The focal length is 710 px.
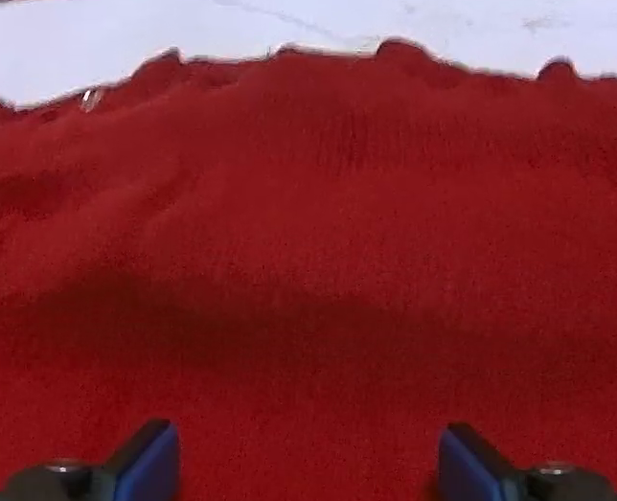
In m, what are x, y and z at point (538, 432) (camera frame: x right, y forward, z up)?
(0.057, 0.166, -0.045)

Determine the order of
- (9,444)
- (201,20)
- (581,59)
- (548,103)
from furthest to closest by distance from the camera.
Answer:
(201,20), (581,59), (548,103), (9,444)

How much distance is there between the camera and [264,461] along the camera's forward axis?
6.76 inches

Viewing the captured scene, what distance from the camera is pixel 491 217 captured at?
0.217 meters

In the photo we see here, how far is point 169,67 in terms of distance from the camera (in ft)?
1.129

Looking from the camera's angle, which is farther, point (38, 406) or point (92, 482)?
point (38, 406)

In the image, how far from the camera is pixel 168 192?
0.242 metres

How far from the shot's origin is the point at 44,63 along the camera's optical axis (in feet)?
1.304

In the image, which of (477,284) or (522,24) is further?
(522,24)

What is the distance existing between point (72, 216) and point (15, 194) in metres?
0.031

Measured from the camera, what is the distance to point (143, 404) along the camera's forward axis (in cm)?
18.2

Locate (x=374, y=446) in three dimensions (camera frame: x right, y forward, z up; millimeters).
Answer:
(16, 173, -49)

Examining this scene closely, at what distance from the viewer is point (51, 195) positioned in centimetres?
25.1

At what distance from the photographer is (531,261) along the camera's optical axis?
0.662ft

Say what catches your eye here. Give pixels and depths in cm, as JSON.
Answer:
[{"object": "red garment", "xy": [331, 289], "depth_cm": 20.0}]

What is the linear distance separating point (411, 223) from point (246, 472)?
0.305 ft

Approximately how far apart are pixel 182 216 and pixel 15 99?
199 millimetres

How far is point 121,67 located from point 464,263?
251mm
